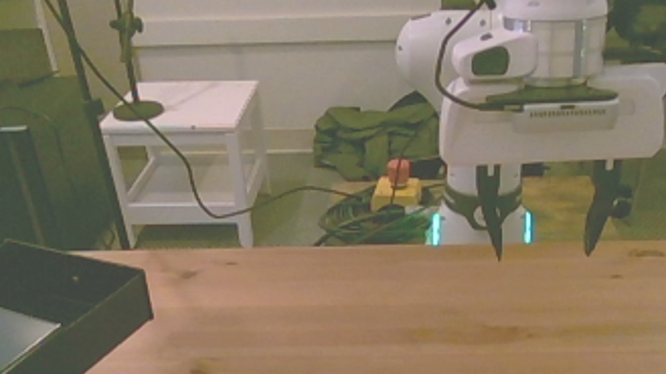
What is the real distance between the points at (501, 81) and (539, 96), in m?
0.037
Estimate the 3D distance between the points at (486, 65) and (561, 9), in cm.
7.2
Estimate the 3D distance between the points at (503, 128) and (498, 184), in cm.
5.5
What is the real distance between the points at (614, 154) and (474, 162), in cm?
12.4
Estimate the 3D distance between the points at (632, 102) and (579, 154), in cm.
6.1
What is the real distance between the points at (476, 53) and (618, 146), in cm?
15.3
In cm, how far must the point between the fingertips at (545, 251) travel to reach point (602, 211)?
6.6
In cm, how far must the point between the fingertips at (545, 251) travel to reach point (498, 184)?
8.9
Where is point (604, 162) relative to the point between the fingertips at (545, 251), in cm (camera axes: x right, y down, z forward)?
4.1, -7.7, -5.2
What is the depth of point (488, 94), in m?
0.673
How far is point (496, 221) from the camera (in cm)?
74.3
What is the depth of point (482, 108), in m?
0.691
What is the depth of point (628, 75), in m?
0.676
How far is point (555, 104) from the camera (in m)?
0.688
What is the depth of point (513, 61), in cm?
65.3
